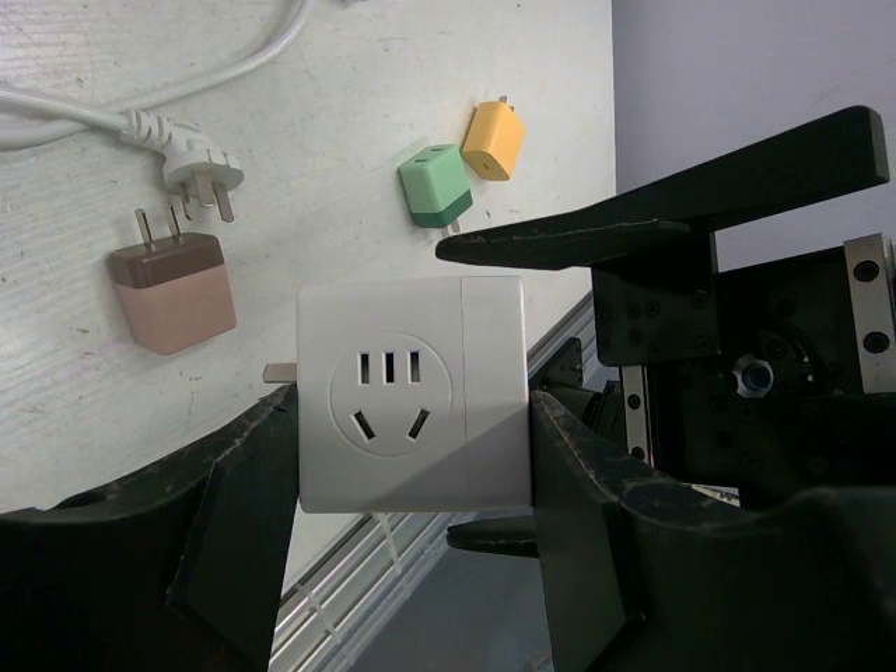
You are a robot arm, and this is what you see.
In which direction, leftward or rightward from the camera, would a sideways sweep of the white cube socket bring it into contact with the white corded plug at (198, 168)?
leftward
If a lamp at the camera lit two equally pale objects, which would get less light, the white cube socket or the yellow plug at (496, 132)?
the yellow plug
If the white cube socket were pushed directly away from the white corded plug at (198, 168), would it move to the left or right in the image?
right
